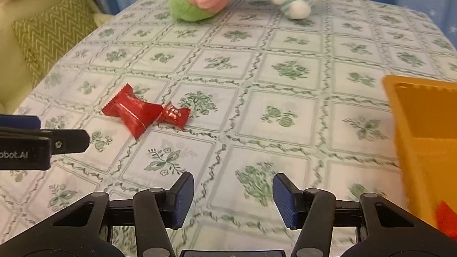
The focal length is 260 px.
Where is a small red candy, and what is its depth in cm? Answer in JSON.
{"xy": [175, 116], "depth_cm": 29.2}
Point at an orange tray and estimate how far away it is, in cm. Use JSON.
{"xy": [454, 132], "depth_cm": 23.2}
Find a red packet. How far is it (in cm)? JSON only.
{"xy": [137, 113], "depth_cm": 29.3}
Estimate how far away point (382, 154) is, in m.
0.242
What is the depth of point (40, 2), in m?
0.934
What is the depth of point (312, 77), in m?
0.336
